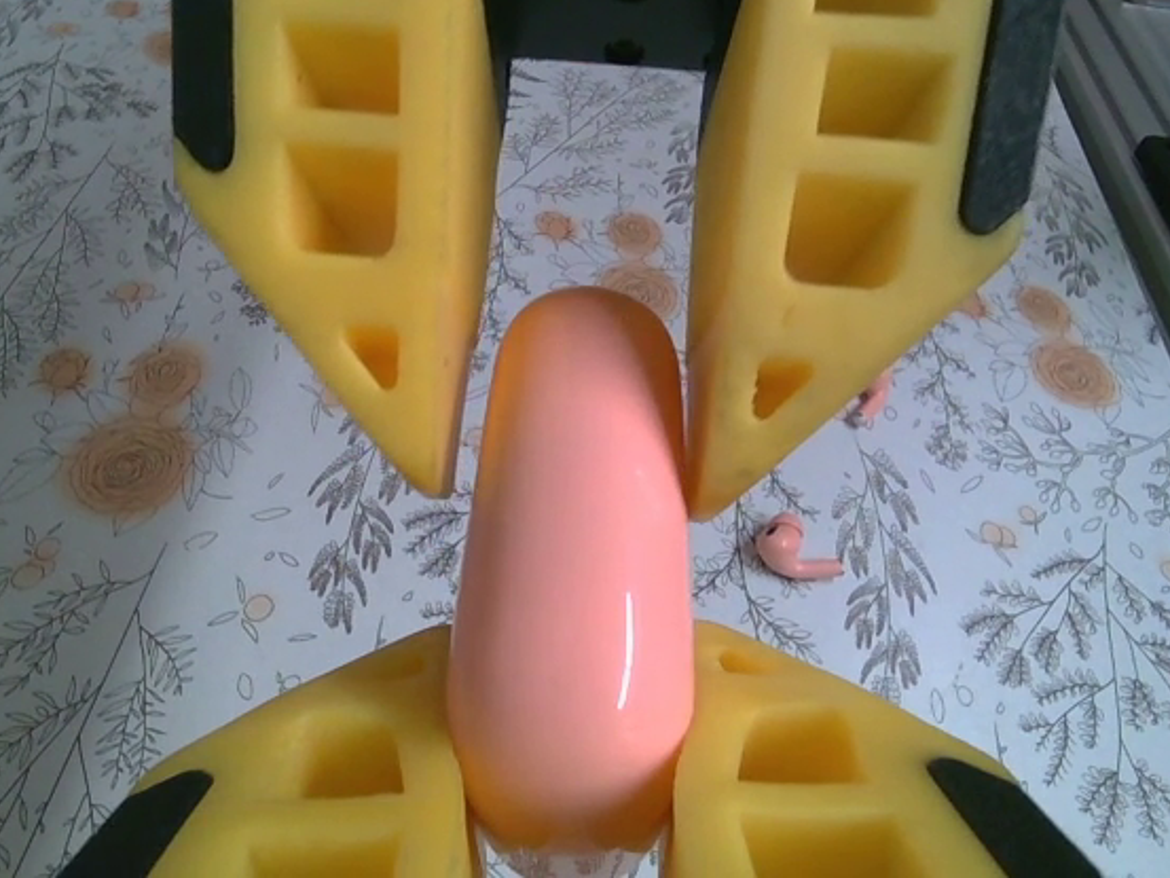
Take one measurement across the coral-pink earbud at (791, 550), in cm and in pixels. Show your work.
Actual size ~ 2.6 cm
Endpoints: (768, 526), (818, 578)
Size in pixels = sqrt((818 - 768)**2 + (578 - 526)**2) = 72 px
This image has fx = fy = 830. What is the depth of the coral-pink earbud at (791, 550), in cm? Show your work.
Distance = focal length * actual size / size in pixels = 830 * 2.6 / 72 = 30.0 cm
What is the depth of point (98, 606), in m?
0.27
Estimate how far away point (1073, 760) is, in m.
0.27
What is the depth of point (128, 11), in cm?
48.7
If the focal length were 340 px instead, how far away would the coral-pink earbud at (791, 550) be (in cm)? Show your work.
Distance = focal length * actual size / size in pixels = 340 * 2.6 / 72 = 12.3 cm
